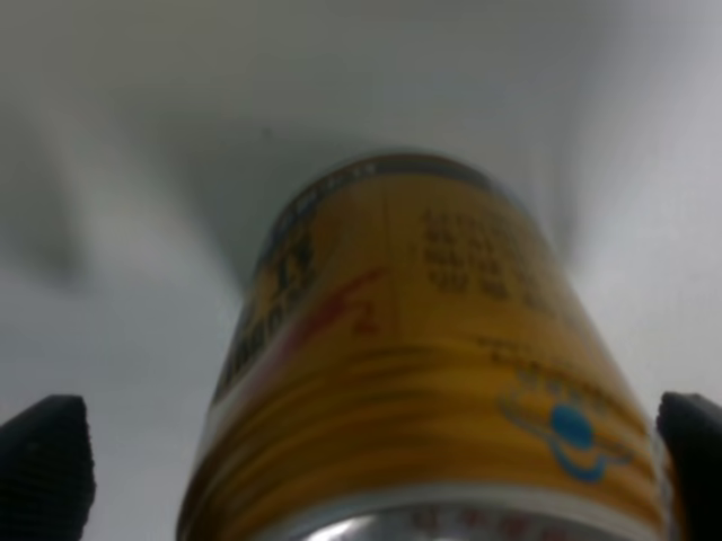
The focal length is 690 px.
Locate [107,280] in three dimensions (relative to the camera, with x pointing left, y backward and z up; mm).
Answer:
(54, -146, -2)

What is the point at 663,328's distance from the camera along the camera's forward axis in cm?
15.3

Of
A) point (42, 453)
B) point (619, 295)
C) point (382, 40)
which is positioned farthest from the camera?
point (619, 295)

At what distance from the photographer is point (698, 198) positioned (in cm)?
14.0

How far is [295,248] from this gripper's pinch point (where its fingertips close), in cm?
3.7

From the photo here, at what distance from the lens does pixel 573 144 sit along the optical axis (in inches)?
5.27

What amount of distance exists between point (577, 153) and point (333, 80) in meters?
0.049

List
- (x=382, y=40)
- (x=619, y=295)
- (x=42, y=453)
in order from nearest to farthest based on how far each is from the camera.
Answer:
1. (x=42, y=453)
2. (x=382, y=40)
3. (x=619, y=295)

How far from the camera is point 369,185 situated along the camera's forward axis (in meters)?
0.116

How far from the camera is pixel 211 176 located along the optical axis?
136 millimetres

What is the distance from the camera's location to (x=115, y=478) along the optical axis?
17.0 centimetres

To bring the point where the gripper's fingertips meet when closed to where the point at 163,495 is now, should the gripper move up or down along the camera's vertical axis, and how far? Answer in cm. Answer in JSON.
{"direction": "down", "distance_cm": 2.6}

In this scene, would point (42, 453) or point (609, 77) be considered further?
point (609, 77)

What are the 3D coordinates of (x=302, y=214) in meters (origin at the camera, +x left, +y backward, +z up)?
(0.011, -0.120, 0.010)

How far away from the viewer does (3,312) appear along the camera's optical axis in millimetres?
149

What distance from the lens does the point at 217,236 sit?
0.142 meters

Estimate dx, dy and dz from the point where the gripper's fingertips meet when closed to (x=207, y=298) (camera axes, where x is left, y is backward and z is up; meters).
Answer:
(0.036, -0.028, 0.024)

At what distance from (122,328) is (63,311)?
0.013 metres

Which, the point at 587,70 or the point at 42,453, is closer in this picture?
the point at 42,453

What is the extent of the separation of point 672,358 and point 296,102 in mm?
101

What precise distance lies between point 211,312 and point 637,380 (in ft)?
0.321

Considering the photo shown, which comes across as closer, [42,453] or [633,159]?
[42,453]

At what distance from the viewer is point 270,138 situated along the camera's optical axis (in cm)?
13.2

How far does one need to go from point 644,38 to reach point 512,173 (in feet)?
0.108

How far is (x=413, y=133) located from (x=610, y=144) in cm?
3.8

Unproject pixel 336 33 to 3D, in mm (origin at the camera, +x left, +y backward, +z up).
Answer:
(5, -124, 43)

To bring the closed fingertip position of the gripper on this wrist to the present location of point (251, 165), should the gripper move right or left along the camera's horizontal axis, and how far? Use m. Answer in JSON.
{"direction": "left", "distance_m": 0.025}
